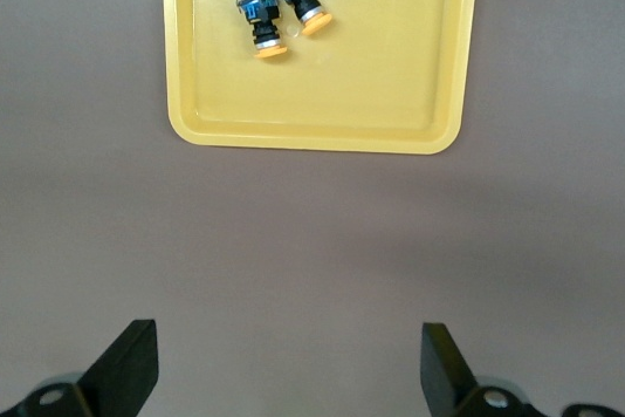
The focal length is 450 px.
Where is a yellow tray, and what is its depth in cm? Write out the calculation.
Position in the image: (332, 109)
Opposite edges: (164, 16), (471, 29)
Size in pixels = sqrt((471 - 164)**2 + (29 - 16)**2) = 307 px
Real size ~ 33.6 cm
Distance = focal length * real size / size in pixels = 450 * 33.6 / 307 = 49.3 cm
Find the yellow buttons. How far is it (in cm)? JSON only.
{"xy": [260, 19], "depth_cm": 48.3}
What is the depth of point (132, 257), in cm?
58.7
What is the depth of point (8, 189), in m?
0.57
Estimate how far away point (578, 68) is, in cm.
52.0
